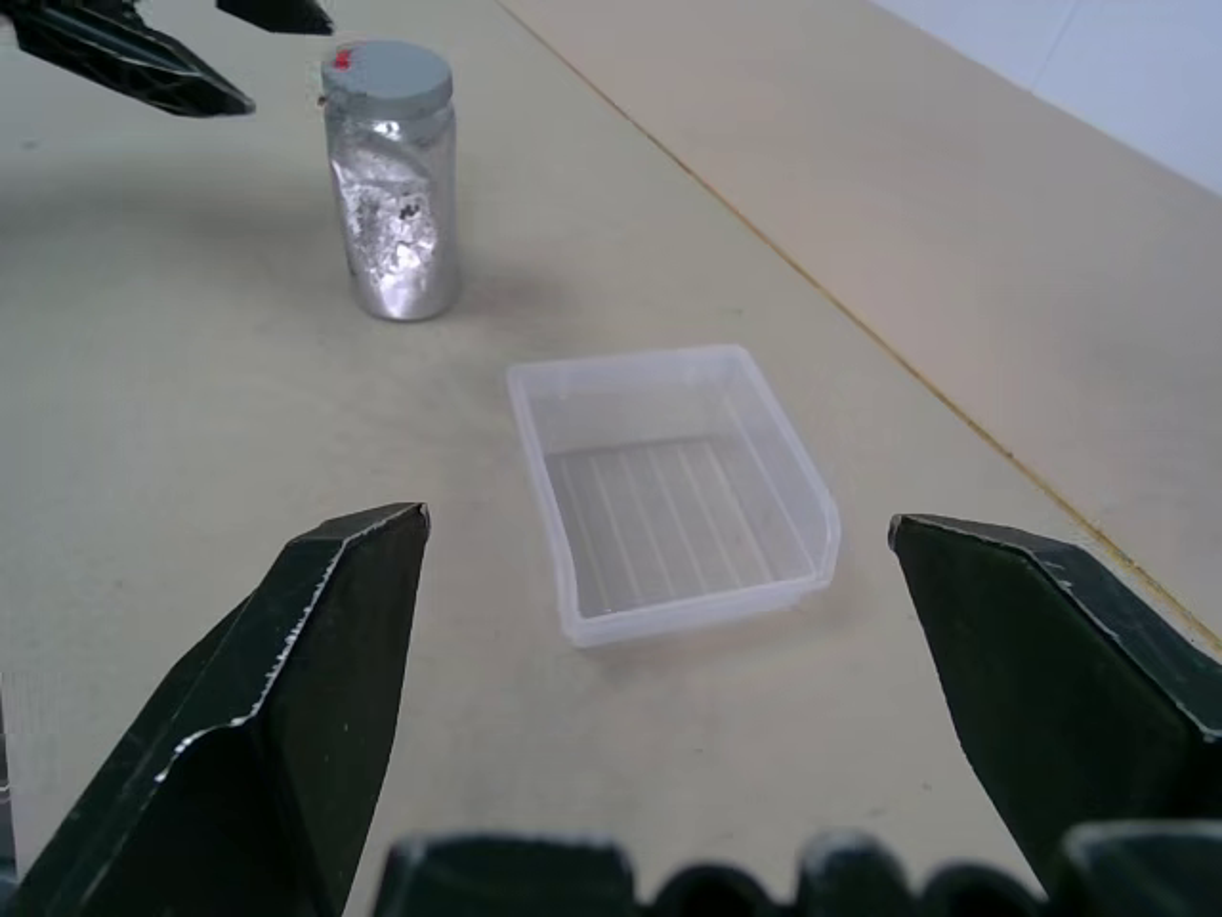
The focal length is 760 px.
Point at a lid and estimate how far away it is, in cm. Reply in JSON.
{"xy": [396, 77], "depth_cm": 29.0}
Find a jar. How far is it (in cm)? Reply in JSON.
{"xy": [388, 113], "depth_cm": 28.7}
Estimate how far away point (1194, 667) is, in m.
0.06
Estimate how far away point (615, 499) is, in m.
0.30
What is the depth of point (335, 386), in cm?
32.7
